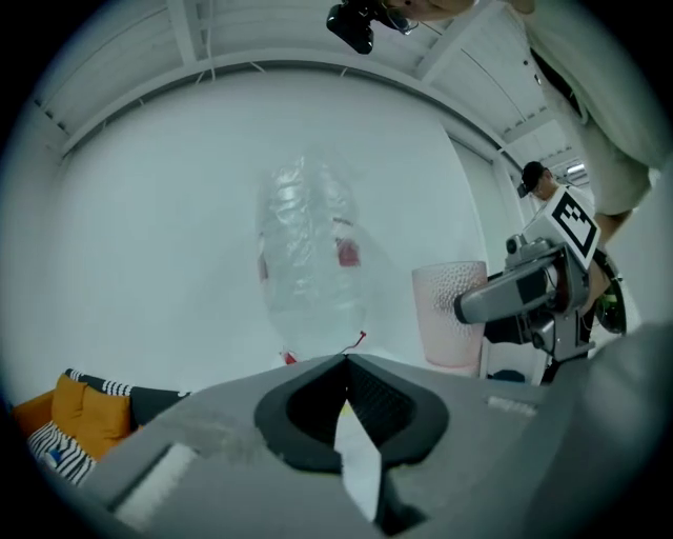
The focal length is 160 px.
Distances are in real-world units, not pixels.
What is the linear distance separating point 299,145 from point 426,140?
1.055m

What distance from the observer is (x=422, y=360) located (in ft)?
2.419

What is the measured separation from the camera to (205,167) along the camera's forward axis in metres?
0.576

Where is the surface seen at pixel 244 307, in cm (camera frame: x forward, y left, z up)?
(57.4, 37.8, -14.3)

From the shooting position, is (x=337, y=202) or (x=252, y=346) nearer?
(x=337, y=202)

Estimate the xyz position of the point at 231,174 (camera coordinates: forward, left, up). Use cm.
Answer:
(61.0, 51.6, 47.3)

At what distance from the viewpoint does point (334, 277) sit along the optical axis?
0.316m

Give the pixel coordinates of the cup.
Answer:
[449,313]

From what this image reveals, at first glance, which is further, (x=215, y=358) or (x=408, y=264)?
(x=408, y=264)

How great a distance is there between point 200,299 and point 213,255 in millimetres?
193

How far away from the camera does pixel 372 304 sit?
2.288ft

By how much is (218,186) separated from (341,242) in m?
0.720

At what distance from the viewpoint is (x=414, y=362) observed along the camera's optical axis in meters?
0.725

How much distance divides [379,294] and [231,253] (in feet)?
2.180

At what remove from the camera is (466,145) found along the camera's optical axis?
1.321 metres

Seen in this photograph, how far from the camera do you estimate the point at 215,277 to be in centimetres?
55.6

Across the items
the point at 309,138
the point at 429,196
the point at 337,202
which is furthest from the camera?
the point at 429,196

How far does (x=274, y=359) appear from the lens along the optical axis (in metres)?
0.574
